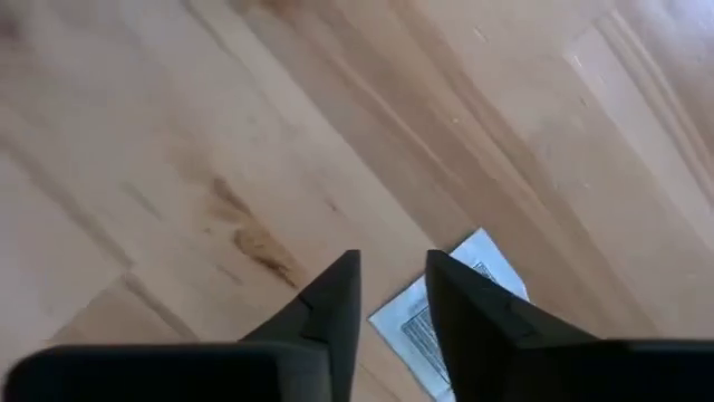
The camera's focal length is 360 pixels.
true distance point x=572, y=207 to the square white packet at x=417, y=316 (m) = 0.084
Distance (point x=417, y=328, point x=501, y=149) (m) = 0.086
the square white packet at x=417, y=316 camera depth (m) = 0.158
